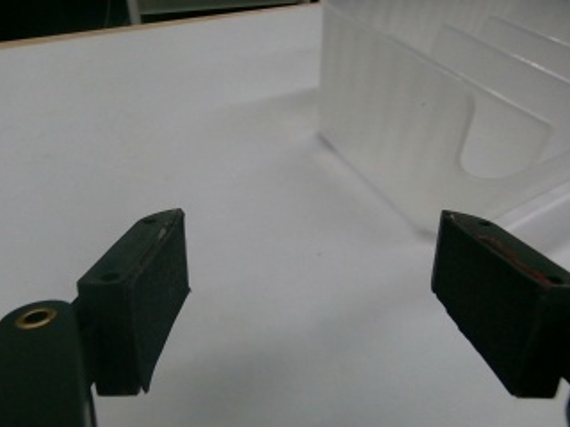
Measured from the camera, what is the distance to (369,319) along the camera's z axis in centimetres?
18.1

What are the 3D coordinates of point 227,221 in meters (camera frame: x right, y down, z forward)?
(-0.033, 0.004, 0.217)

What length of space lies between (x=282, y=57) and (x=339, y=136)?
0.15m

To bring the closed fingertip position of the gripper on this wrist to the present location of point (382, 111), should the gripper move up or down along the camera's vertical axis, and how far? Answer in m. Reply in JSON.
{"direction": "up", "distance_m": 0.063}

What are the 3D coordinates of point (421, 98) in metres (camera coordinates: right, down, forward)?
(0.063, -0.053, 0.181)

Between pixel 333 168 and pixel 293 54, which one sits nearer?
pixel 333 168

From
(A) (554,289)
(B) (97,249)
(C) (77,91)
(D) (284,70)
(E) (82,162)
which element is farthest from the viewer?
(D) (284,70)

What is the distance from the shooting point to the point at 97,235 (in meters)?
0.20

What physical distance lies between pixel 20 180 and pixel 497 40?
0.35m

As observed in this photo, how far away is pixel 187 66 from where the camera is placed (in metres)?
0.34

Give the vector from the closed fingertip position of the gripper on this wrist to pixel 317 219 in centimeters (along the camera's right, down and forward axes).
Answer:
(1.2, -0.4, 11.0)

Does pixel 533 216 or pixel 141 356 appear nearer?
pixel 141 356

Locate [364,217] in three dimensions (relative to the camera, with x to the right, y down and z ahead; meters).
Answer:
(0.046, 0.003, 0.228)

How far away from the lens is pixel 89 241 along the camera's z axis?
0.651 feet

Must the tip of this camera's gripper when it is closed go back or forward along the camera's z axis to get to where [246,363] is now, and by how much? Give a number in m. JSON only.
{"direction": "forward", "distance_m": 0.048}

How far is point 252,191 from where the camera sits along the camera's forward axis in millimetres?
235

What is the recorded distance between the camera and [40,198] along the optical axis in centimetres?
21.6

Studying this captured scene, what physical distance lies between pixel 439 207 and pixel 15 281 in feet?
0.69

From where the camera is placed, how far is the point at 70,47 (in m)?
0.35

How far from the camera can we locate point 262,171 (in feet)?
0.82

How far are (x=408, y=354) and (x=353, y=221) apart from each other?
81 mm

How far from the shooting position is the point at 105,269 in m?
0.07

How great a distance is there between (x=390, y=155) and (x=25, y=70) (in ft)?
0.99

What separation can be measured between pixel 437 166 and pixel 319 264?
7.5 cm

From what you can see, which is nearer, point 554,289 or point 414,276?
point 554,289

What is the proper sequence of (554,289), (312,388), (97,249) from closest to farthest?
(554,289) → (312,388) → (97,249)

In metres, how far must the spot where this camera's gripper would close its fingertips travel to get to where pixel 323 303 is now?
0.08
